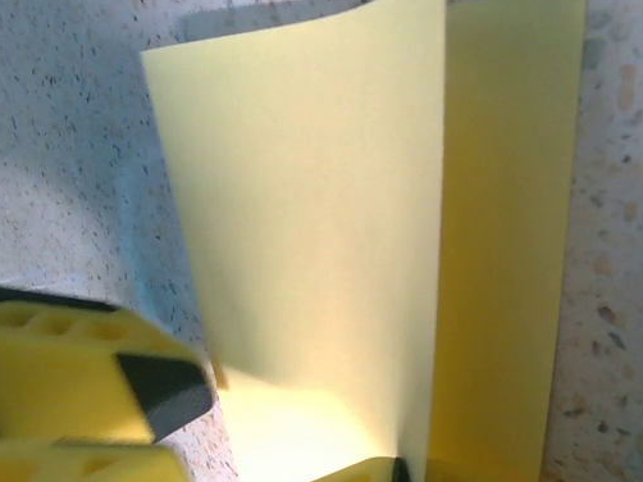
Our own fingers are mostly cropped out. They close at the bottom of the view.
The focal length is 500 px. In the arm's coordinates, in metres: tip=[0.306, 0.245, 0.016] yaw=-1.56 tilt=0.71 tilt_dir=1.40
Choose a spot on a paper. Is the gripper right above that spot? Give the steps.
Paper: at (514, 46)
Going straight down, the gripper lands at: (432, 459)
Offset right in the image: about 0.014 m
Offset up in the image: about 0.073 m
Image right, in the arm's axes = (cos(yaw), sin(yaw)) = (cos(-1.56), sin(-1.56)) = (0.011, -1.000)
Image up, in the arm's axes = (-sin(yaw), cos(yaw)) = (1.000, 0.011)
Move = offset right * image right + offset up * image up = 0.014 * (0.011, -1.000) + 0.073 * (1.000, 0.011) = (0.073, -0.013) m
New position = tip + move = (0.306, 0.245) + (0.073, -0.013) = (0.379, 0.232) m
Length of the move = sqrt(0.073^2 + (-0.013)^2) = 0.074 m
Lined up (within 0.02 m)? 0.074 >= 0.02, so no
